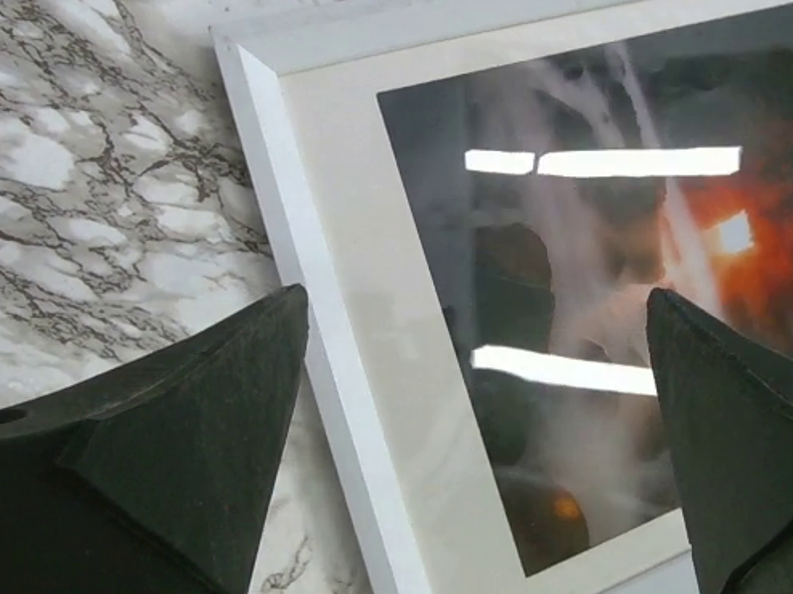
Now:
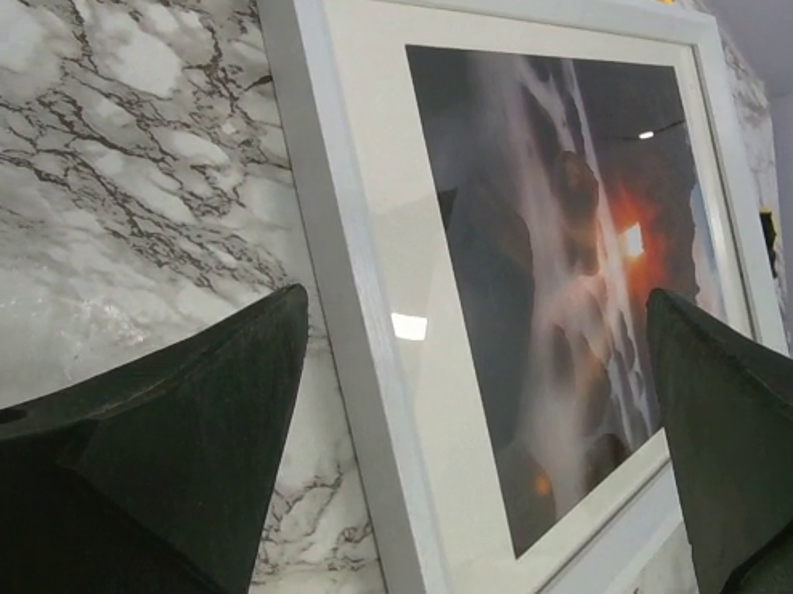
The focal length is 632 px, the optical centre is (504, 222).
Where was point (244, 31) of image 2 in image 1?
[135, 123]
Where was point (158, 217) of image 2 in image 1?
[58, 298]
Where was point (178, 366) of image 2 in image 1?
on the gripper
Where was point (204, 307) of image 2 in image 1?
hidden
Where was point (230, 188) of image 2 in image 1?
[130, 265]
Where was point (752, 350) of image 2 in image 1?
on the gripper
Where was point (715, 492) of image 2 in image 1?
on the gripper
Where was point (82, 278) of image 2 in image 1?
out of view
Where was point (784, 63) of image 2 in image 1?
hidden
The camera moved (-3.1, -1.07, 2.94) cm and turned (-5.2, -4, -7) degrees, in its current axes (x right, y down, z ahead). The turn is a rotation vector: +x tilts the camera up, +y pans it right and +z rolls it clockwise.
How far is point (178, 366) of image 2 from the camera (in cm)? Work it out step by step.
Match in image 1: it moves with the camera, so can't triangulate
Depth ≈ 9.5 cm
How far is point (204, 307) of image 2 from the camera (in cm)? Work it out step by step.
Match in image 1: hidden, so can't triangulate
Depth ≈ 21.4 cm
